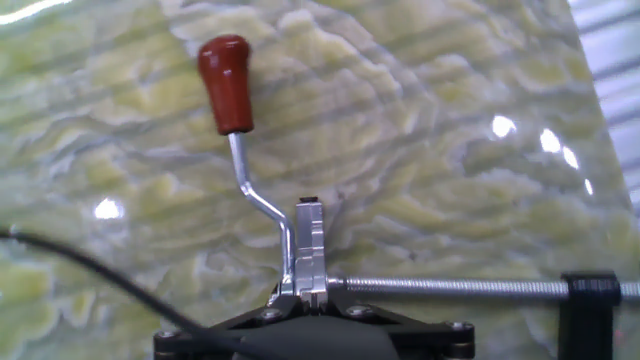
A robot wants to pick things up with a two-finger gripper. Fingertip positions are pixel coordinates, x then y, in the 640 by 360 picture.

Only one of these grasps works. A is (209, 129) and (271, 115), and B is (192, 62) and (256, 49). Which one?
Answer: A

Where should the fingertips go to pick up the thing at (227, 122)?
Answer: [[228, 174], [266, 156]]

